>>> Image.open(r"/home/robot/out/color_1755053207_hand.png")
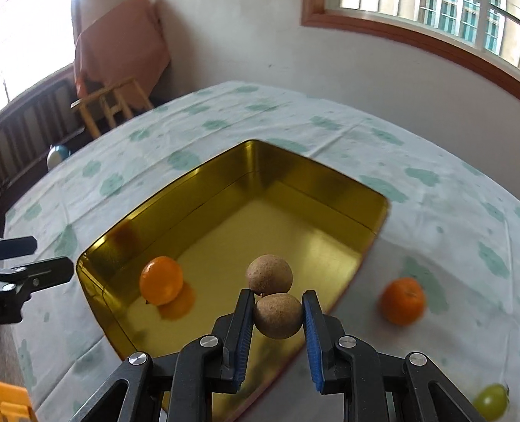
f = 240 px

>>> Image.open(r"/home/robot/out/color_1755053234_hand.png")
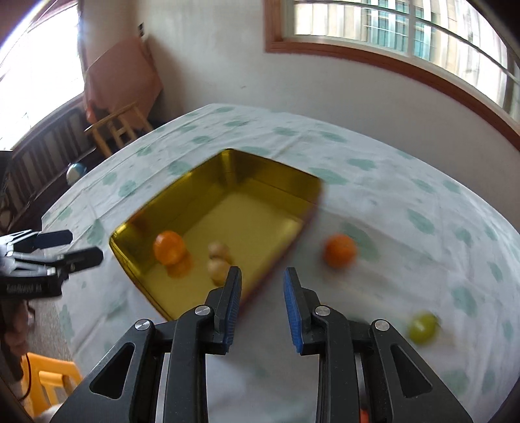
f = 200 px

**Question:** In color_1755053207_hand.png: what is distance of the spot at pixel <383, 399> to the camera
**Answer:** about 4cm

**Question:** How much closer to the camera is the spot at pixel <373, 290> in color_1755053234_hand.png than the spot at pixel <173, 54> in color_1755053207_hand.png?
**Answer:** 151cm

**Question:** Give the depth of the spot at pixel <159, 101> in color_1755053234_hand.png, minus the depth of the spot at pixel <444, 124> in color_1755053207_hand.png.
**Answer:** 120cm

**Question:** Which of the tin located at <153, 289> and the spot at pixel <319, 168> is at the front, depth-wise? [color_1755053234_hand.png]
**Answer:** the tin located at <153, 289>

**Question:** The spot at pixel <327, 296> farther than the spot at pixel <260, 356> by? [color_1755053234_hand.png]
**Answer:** about 4cm

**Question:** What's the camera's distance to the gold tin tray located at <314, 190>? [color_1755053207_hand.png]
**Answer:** about 25cm

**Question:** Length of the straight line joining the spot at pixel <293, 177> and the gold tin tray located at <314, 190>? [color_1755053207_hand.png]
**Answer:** about 3cm

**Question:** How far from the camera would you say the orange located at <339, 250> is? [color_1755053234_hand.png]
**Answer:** about 20cm

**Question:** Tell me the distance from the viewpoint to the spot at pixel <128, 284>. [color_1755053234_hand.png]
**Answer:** about 20cm

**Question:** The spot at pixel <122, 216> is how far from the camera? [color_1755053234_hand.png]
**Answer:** about 29cm

